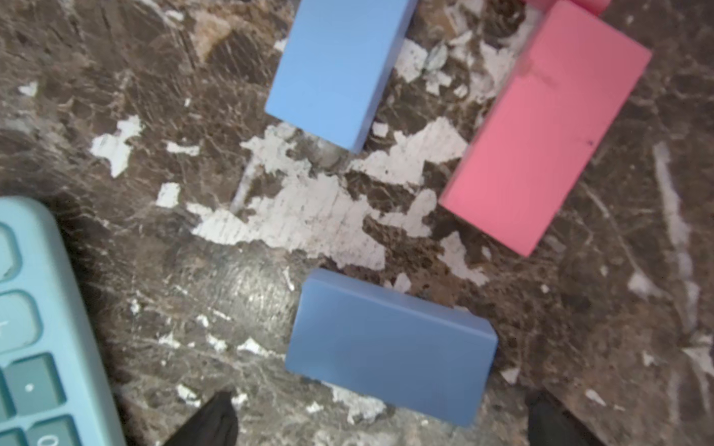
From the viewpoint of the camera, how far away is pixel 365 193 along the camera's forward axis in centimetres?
11.4

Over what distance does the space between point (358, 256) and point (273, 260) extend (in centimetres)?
3.0

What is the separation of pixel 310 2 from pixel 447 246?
7.9 centimetres

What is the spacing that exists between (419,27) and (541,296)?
9.1cm

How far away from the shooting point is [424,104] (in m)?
0.108

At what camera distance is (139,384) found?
13.7 cm

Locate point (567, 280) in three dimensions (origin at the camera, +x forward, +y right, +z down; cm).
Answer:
(10.8, 7.0, 1.8)

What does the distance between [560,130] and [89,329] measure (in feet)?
0.554

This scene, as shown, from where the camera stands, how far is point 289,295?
0.402ft

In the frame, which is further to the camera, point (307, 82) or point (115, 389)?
point (115, 389)

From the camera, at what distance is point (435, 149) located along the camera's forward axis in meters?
0.109

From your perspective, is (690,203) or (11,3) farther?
(11,3)

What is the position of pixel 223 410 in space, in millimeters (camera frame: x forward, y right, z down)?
(93, -35, 46)

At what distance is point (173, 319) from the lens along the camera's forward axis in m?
0.131

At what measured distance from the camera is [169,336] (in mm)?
132

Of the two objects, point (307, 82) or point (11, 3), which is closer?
point (307, 82)

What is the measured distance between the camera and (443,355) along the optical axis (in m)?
0.101

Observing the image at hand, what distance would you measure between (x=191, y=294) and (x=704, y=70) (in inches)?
7.12

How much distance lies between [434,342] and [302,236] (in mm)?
54

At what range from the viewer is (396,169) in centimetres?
11.2

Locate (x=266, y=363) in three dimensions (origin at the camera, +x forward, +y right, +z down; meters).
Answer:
(0.127, -0.032, 0.048)
